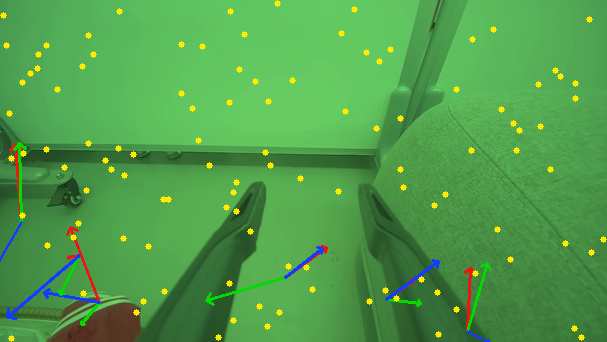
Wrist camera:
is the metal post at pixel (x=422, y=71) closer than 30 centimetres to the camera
no
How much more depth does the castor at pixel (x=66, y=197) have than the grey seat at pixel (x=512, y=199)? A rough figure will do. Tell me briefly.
36 centimetres behind.
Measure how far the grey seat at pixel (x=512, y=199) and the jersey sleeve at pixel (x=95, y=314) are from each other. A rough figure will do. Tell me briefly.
About 34 centimetres apart.
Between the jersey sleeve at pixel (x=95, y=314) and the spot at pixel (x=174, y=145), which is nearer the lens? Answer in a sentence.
The jersey sleeve at pixel (x=95, y=314) is nearer.
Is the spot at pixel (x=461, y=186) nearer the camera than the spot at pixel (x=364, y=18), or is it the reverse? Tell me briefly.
The spot at pixel (x=461, y=186), it seems.
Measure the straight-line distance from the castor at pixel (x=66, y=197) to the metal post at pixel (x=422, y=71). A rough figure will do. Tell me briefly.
Around 80 centimetres, point to point.
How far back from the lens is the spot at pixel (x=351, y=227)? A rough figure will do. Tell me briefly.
50 centimetres from the camera.
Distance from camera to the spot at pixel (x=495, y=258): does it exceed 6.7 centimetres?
yes
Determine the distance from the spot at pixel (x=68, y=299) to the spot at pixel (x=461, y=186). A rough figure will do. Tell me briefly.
Close to 60 centimetres.
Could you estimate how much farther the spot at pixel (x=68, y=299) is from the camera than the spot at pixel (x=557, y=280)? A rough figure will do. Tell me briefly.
By about 28 centimetres.
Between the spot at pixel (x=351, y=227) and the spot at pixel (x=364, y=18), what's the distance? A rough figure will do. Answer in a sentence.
My estimate is 40 centimetres.
